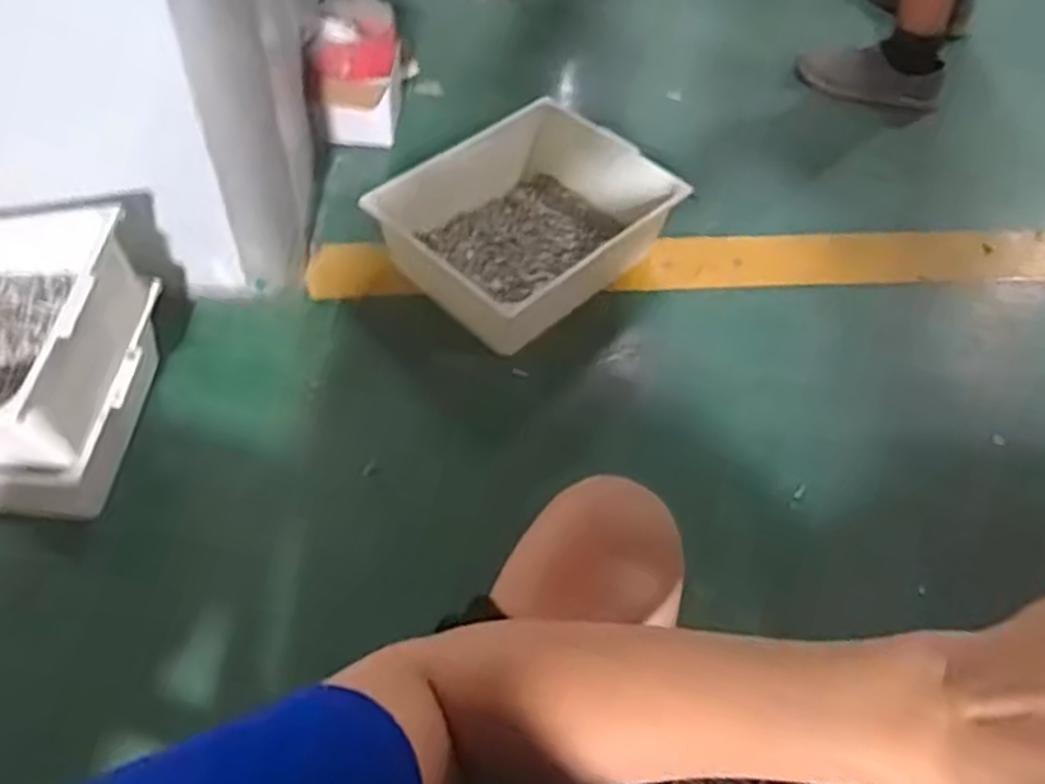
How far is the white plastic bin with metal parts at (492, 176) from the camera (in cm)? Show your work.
Endpoints: (421, 291), (629, 142)
Physical span ≈ 36.2 cm
Span in the image = sqrt((629 - 421)^2 + (291 - 142)^2) = 256 px
Focal length ≈ 860 px
Depth = focal length * physical span / span in the image = 860 * 36.2 / 256 = 121.6 cm
